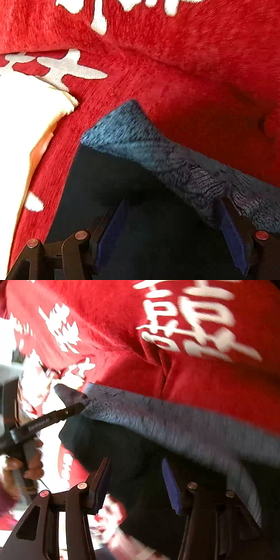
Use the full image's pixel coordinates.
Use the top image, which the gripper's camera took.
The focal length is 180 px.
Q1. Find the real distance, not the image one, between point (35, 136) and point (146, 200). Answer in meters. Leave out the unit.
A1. 0.162

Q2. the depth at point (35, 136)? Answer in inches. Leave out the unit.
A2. 7.8

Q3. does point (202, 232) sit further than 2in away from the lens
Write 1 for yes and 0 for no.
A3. 1

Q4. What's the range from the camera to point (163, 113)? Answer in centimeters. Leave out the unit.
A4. 21.4

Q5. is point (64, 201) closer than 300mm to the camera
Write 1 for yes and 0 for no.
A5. 1

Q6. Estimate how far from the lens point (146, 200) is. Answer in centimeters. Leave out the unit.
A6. 13.1

